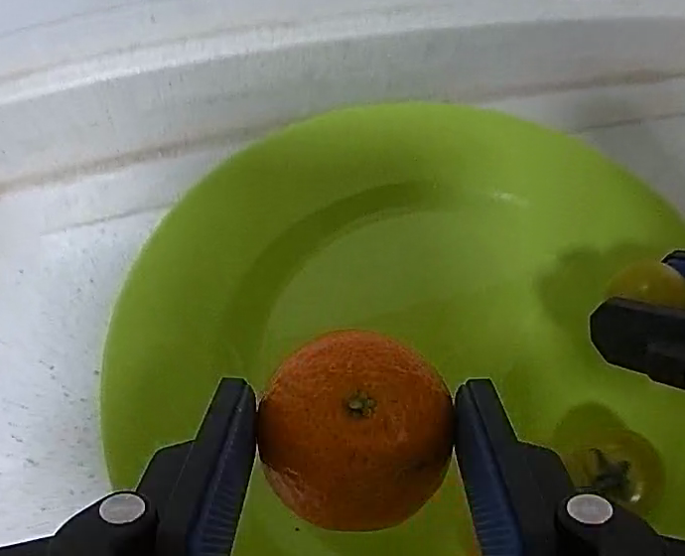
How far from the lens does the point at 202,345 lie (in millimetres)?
182

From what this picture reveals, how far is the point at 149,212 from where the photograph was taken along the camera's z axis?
225mm

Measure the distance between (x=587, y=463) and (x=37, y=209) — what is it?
0.709 ft

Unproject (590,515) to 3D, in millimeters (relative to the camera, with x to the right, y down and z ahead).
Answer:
(34, 34, 76)

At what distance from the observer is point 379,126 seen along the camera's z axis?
0.747 ft

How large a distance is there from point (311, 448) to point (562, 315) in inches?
5.11

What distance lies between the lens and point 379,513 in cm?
11.0

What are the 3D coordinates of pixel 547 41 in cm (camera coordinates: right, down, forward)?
(9.4, -10.7, 25.2)

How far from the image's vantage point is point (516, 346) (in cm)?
20.0

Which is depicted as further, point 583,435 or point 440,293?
point 440,293

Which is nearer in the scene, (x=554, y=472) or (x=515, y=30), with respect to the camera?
(x=554, y=472)

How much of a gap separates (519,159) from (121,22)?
0.161 metres

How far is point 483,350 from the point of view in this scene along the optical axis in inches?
7.79

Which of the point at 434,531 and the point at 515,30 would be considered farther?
the point at 515,30

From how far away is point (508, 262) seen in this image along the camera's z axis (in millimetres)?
216

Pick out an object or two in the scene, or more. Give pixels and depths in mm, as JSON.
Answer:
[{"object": "small yellowish fruit", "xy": [645, 281], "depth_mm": 159}, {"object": "orange", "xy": [354, 445], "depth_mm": 107}, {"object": "green plate", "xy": [204, 321], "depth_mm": 185}]

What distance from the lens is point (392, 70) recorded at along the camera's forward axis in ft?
0.798

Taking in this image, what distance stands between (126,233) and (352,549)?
0.453ft
